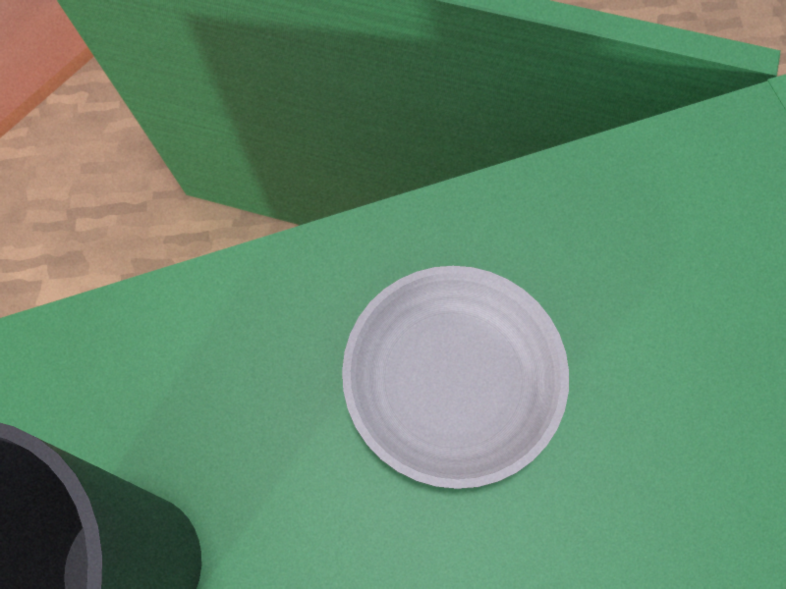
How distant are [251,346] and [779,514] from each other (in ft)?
0.672

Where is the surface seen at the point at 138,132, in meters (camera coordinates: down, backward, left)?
(-0.160, -0.693, 0.251)

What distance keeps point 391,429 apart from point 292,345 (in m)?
0.053

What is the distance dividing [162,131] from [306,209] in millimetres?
134

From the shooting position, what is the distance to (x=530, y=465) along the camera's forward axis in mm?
260

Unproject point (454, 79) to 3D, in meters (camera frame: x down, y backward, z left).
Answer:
(-0.117, -0.382, -0.033)

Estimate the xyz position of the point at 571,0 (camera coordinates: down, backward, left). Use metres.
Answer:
(-0.306, -0.732, -0.186)

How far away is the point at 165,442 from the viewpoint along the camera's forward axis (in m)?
0.266

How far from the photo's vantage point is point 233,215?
66.2cm

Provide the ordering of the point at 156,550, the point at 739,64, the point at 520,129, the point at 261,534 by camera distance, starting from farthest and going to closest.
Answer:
the point at 520,129 > the point at 739,64 > the point at 261,534 > the point at 156,550

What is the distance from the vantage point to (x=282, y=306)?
28.2 centimetres

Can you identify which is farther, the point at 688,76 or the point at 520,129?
the point at 520,129

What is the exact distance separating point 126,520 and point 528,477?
0.473ft

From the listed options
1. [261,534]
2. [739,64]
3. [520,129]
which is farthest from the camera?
[520,129]

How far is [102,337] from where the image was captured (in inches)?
11.02

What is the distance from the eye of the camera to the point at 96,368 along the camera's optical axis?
0.276 meters

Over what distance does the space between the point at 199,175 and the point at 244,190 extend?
0.131 ft

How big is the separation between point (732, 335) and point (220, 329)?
7.91 inches

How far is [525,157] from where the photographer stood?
301 millimetres

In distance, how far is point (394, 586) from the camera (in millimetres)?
248

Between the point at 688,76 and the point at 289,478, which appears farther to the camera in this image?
the point at 688,76

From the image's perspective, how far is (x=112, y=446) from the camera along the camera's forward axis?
0.266 metres

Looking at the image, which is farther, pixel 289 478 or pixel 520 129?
pixel 520 129
